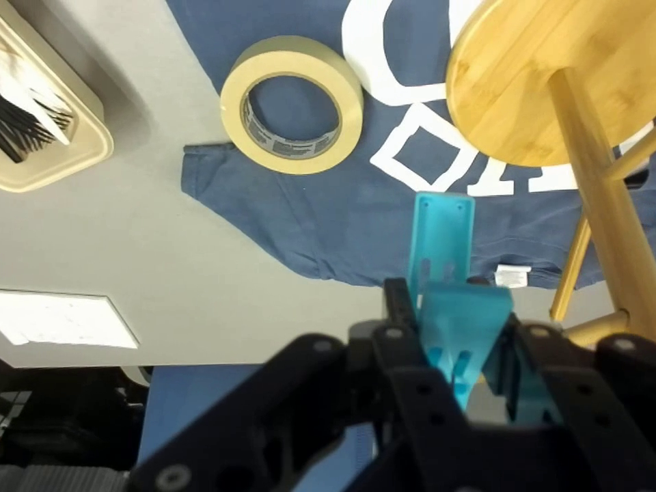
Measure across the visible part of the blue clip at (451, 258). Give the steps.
True span ≈ 5.8 cm
Opposite edges: (437, 193), (478, 374)
Apparent span = √((478 - 437)² + (374 - 193)²) = 186 px
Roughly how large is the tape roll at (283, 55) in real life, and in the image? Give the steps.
True span ≈ 11.2 cm
Opposite edges: (221, 105), (362, 105)
Apparent span = 362 - 221 = 141 px
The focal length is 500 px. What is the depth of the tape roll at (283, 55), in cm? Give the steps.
Distance from the camera = focal length · true span / apparent span = 500 · 11.2 / 141 = 39.7 cm
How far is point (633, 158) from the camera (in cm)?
25.1
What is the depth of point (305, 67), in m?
0.366
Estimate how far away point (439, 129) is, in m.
0.420
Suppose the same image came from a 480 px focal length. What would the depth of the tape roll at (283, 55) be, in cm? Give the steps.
Distance from the camera = focal length · true span / apparent span = 480 · 11.2 / 141 = 38.1 cm
